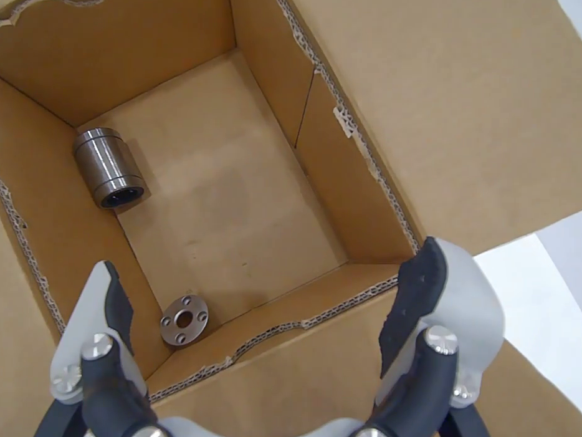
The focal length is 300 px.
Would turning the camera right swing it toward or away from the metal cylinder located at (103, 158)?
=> away from
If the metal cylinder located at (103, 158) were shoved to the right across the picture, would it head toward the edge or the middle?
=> the middle
